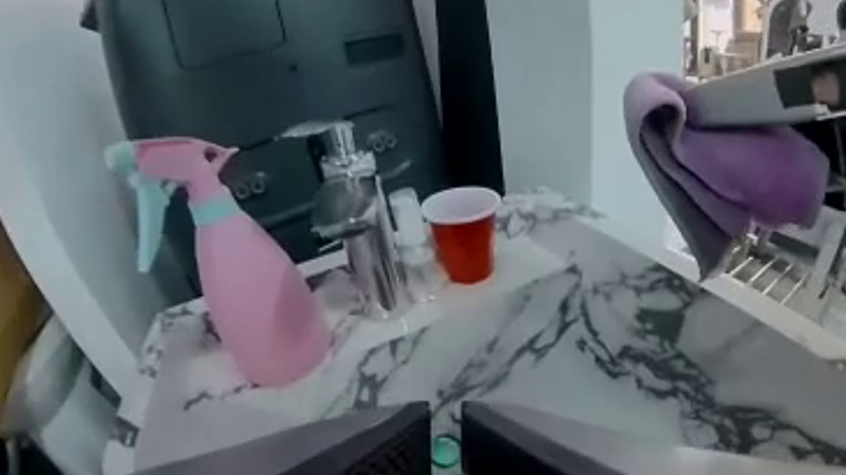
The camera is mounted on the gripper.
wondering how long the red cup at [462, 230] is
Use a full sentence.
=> Along its longest axis, the red cup at [462, 230] measures 9.2 cm.
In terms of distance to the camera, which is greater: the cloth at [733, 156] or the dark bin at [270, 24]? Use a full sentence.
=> Of the pair the cloth at [733, 156] and the dark bin at [270, 24], the one farther out is the dark bin.
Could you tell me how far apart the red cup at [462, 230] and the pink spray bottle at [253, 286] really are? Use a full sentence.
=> Measured point to point, the red cup at [462, 230] and the pink spray bottle at [253, 286] are 17.1 cm apart.
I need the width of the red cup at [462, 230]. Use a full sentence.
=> Side to side, the width of the red cup at [462, 230] is about 5.6 cm.
